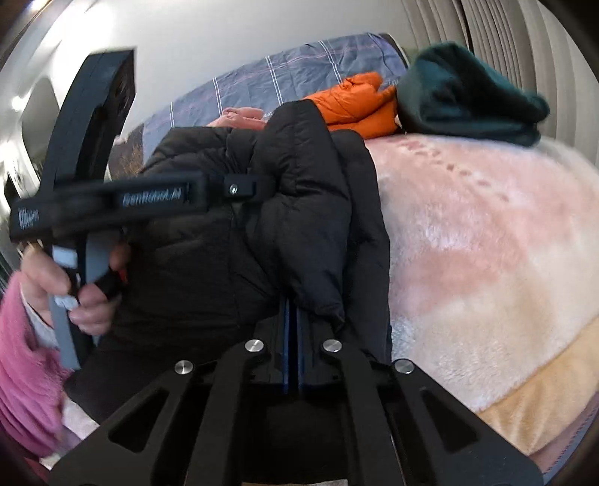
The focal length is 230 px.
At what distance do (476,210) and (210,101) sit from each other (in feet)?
4.203

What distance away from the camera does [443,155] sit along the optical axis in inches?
8.17

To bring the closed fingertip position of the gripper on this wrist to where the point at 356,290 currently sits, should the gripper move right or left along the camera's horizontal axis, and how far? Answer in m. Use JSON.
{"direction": "right", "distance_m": 0.029}

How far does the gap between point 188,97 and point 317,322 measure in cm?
140.6

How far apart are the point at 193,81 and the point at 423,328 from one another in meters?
1.552

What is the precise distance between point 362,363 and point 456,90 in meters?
0.346

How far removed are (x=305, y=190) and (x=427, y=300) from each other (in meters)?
0.094

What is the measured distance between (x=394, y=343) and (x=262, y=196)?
11.3cm

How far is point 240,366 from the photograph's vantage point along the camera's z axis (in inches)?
2.61

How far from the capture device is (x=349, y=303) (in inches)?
4.33

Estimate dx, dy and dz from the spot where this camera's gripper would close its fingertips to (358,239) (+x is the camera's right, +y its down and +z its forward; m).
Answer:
(0.035, -0.039, 0.002)

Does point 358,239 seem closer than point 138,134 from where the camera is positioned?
Yes

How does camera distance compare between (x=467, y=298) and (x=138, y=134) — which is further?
(x=138, y=134)

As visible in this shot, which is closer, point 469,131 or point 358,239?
point 358,239

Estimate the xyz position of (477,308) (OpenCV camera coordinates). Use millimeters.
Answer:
(100, 36, 94)

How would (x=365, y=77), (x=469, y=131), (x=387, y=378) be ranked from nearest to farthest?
1. (x=387, y=378)
2. (x=469, y=131)
3. (x=365, y=77)

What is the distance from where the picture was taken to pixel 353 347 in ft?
0.252

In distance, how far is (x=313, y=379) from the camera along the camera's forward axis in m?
0.066

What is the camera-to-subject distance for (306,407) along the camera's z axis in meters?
0.063

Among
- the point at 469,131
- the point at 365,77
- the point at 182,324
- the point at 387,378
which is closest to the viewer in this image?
the point at 387,378

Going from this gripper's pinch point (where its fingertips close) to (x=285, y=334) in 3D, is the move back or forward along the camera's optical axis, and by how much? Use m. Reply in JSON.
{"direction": "back", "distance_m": 0.042}

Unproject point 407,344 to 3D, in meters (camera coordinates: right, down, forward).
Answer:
(0.057, 0.051, 0.100)

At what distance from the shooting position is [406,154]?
0.237 m

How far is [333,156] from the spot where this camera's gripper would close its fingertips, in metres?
0.094

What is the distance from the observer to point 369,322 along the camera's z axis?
101 mm

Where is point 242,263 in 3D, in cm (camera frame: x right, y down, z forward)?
(-3.2, 1.2, 13.5)

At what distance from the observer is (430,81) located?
205 mm
